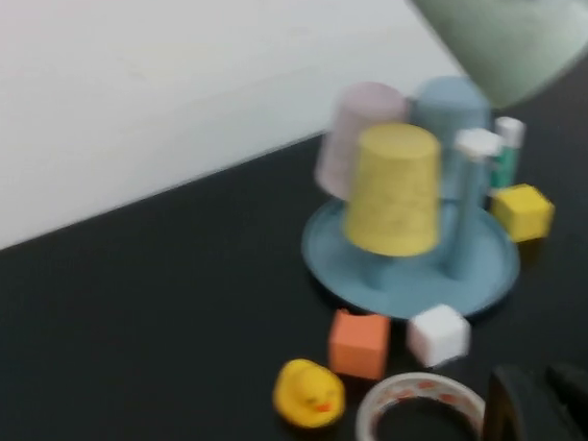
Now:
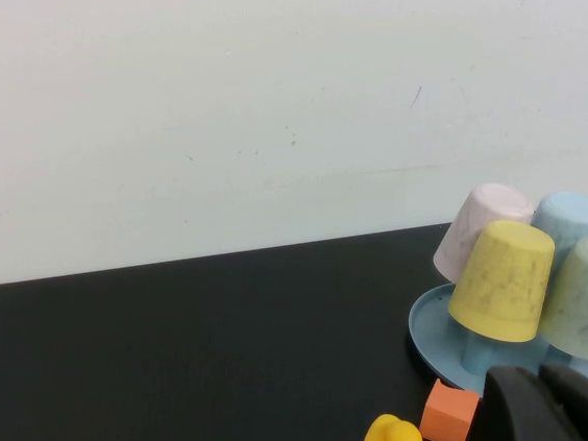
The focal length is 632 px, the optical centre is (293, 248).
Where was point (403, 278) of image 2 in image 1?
[296, 201]
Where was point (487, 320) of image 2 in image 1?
[382, 237]
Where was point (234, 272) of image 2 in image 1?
[107, 232]
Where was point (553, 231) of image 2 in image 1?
[436, 125]
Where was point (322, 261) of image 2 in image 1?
[206, 198]
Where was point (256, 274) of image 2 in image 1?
[134, 229]
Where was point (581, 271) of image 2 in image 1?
[470, 166]
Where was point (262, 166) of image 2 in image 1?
[111, 105]
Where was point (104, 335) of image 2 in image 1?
out of view
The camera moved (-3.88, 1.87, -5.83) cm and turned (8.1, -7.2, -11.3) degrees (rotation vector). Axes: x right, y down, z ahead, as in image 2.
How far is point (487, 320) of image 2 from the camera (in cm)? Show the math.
In image 1: (382, 237)
Lens distortion: small
With the camera's turn undone = (382, 237) rotated by (-8.1, 7.2, 11.3) degrees = (457, 354)
Parallax in y = 354 − 320 = 34 px
Pixels from centre = 354 − 248 = 106 px
Depth = (focal length × move down − pixels from centre × move ahead) / parallax = (632 × 1.87 − 106 × (-5.83)) / 34 = (1181.84 − (-617.98)) / 34 = 1799.82 / 34 = 52.9 cm
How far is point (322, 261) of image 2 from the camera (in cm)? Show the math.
In image 1: (206, 198)
Lens distortion: small
With the camera's turn undone = (206, 198) rotated by (-8.1, 7.2, 11.3) degrees = (288, 279)
Parallax in x = 288 − 322 = -34 px
Pixels from centre = 288 − 293 = -5 px
Depth = (focal length × move right − pixels from centre × move ahead) / parallax = (632 × (-3.88) − (-5) × (-5.83)) / (-34) = (-2452.16 − 29.15) / (-34) = -2481.31 / (-34) = 73.0 cm
